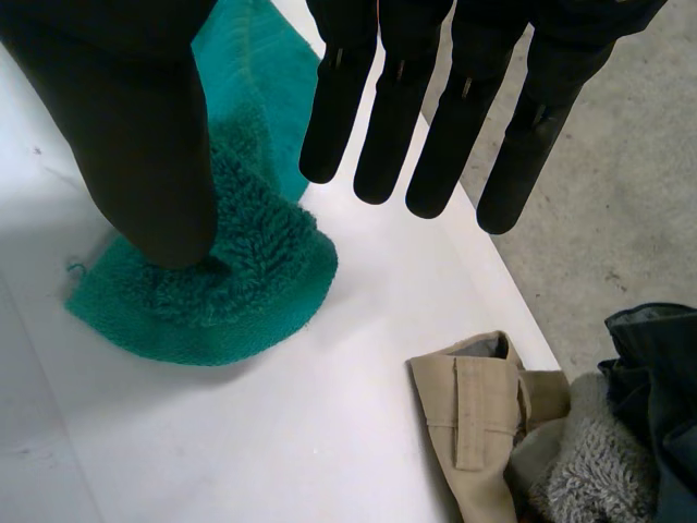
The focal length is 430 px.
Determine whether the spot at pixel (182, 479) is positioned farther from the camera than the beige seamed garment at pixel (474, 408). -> no
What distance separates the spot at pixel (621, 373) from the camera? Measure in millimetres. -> about 229 mm
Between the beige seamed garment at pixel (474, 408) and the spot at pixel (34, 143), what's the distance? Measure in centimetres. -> about 21.8 cm
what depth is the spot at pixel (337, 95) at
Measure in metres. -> about 0.136 m
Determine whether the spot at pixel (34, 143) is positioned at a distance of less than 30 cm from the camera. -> yes
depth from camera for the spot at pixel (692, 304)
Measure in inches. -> about 17.7 in
